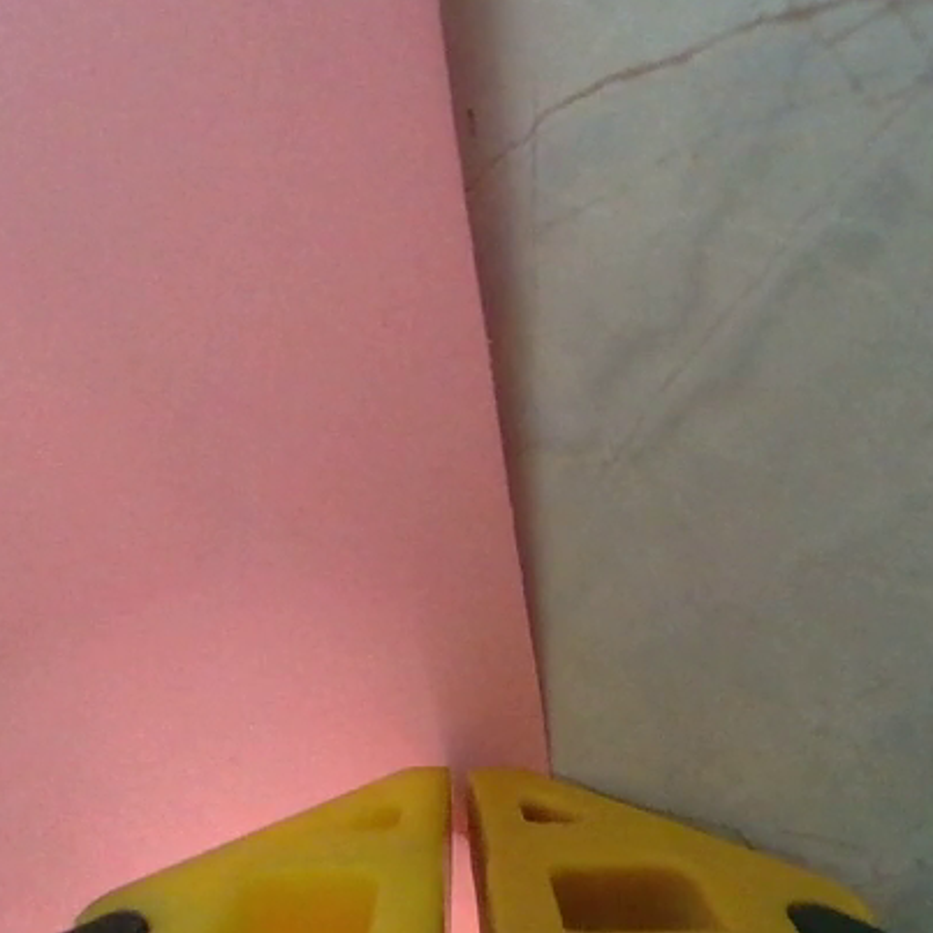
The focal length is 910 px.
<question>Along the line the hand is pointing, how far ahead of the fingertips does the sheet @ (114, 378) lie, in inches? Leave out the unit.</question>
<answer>0.6</answer>
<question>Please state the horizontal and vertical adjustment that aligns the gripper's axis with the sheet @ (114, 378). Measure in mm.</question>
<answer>left: 34; up: 42</answer>
